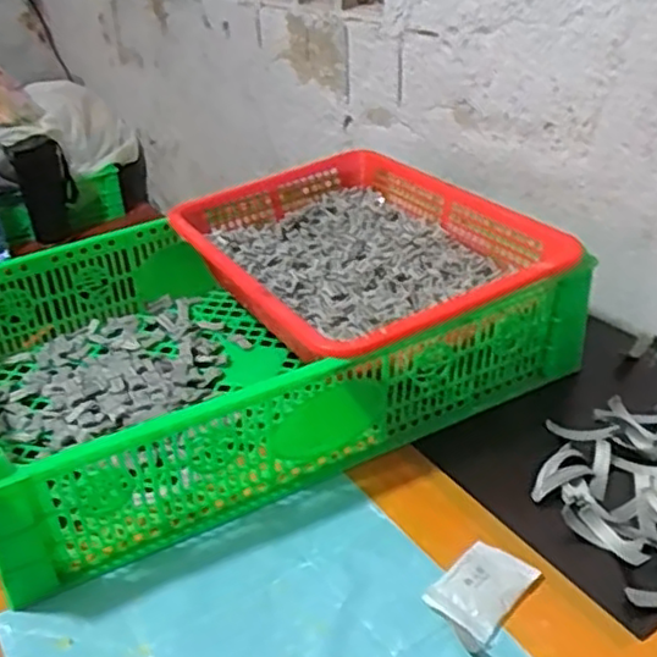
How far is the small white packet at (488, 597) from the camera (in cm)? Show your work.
Endpoints: (528, 563), (464, 648)
Real span ≈ 6.1 cm
Apparent span = √((528 - 464)² + (648 - 563)²) = 106 px
Focal length ≈ 760 px
Distance from the camera = focal length × real span / apparent span = 760 × 6.1 / 106 = 43.7 cm
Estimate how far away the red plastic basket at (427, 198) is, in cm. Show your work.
Endpoints: (167, 217), (584, 251)
Real span ≈ 35.3 cm
Apparent span = √((584 - 167)² + (251 - 217)²) = 418 px
Distance from the camera = focal length × real span / apparent span = 760 × 35.3 / 418 = 64.2 cm
